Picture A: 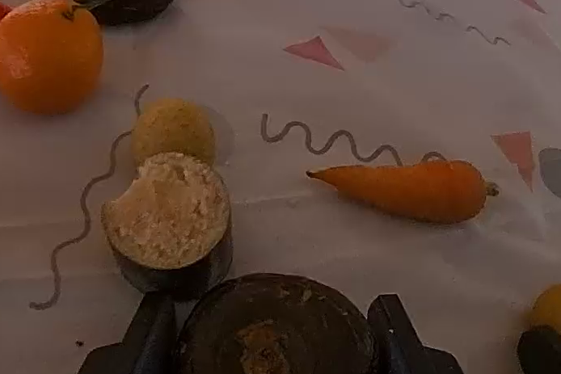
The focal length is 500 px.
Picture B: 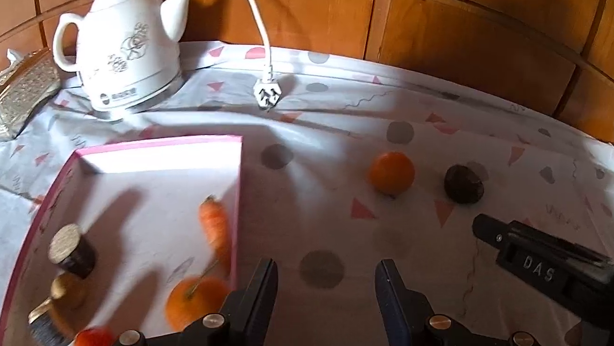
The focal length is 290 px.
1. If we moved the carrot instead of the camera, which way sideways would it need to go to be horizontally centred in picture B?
right
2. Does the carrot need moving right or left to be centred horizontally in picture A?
left
